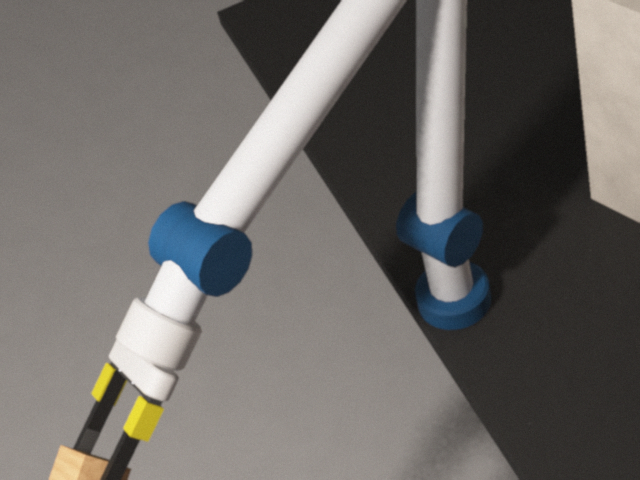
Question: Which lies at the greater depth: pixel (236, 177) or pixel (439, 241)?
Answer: pixel (439, 241)

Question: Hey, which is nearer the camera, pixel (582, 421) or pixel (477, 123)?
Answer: pixel (582, 421)

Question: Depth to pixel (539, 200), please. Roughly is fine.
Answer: 1.9 metres

